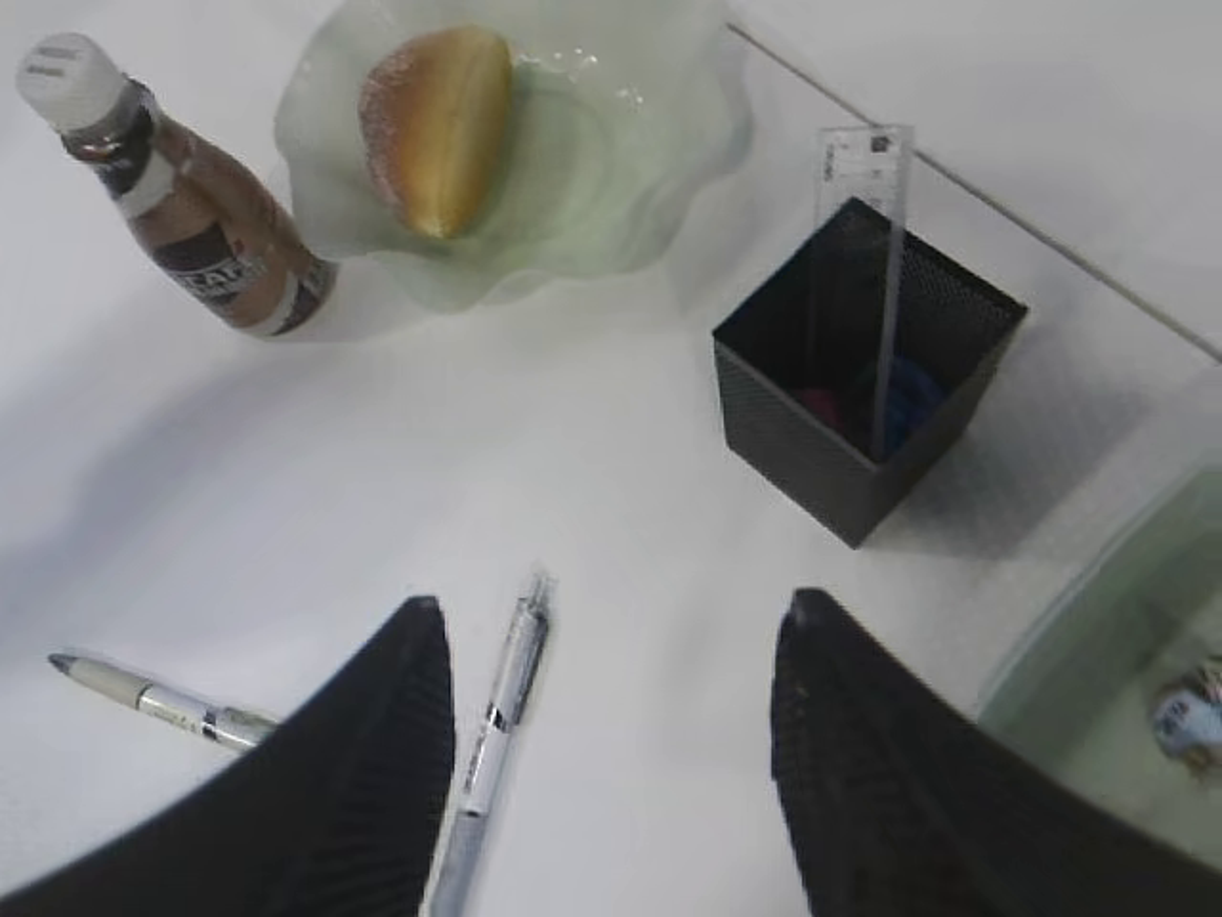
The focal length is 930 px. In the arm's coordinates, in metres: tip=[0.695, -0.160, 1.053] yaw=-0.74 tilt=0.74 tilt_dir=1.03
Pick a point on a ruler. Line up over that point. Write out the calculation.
Ruler: pixel (883, 268)
Going straight down, the gripper lands at: (711, 681)
Offset right in the picture ≈ 0.071 m
Offset up in the picture ≈ 0.139 m
Picture right, in the arm's axes = (cos(yaw), sin(yaw)) = (cos(-0.74), sin(-0.74)) = (0.738, -0.674)
Picture up, in the arm's axes = (-sin(yaw), cos(yaw)) = (0.674, 0.738)
Move = offset right · picture right + offset up · picture up = 0.071 · (0.738, -0.674) + 0.139 · (0.674, 0.738) = (0.146, 0.055) m
Goal = tip + move = (0.695, -0.160) + (0.146, 0.055) = (0.841, -0.105) m
Distance to move = √(0.146² + 0.055²) = 0.156 m
Already lined up (within 0.02 m)? 0.156 ≥ 0.02, so no
